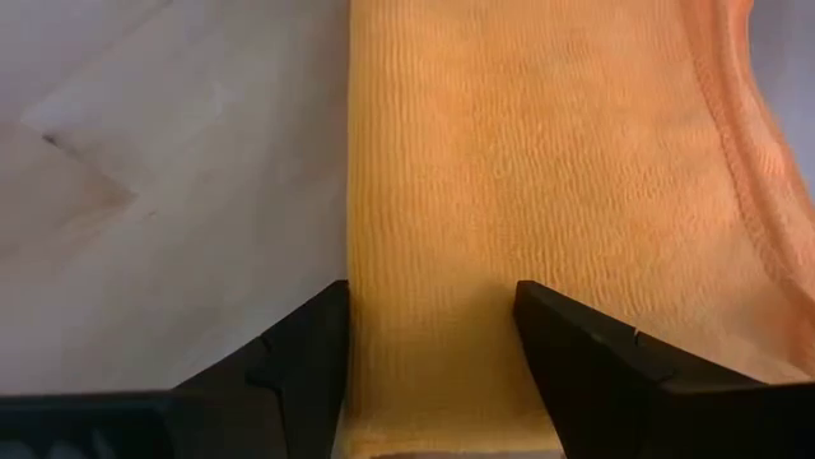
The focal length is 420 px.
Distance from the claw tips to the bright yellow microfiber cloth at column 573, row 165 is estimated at 61 mm.
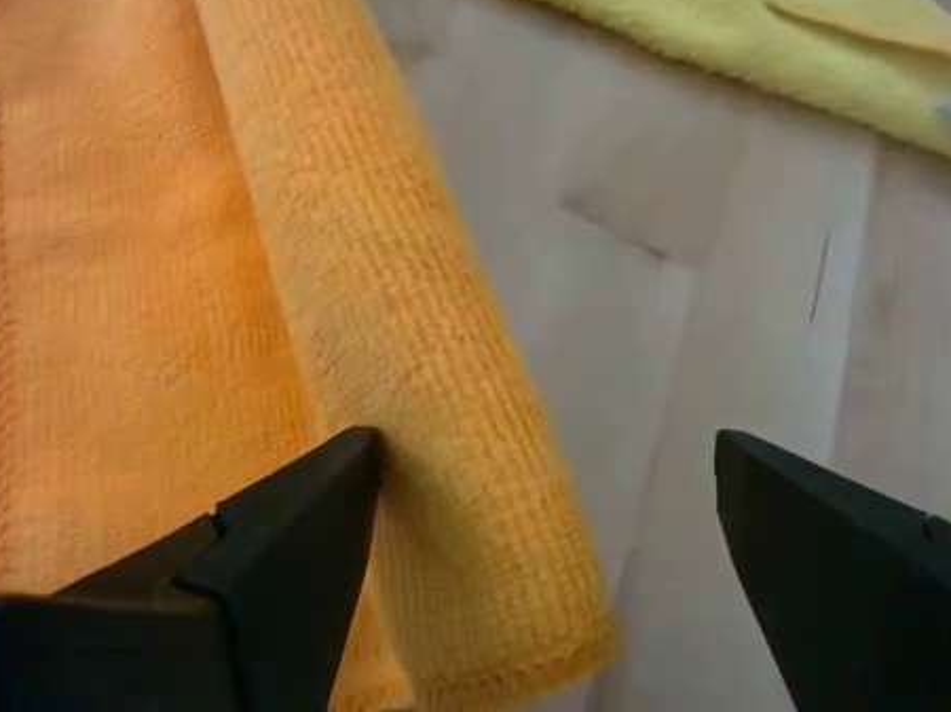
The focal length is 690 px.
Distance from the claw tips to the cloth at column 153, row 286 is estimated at 95 mm.
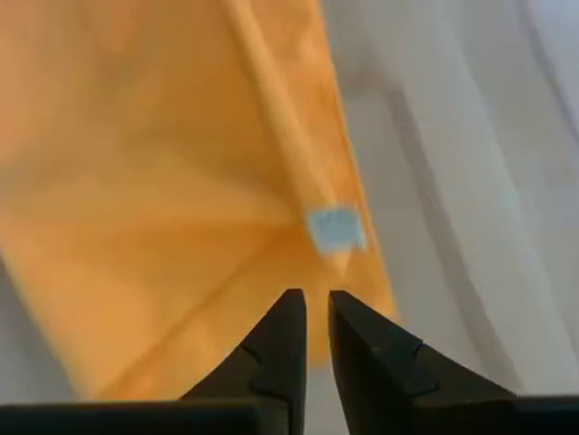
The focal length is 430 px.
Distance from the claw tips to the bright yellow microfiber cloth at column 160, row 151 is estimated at 159 mm.
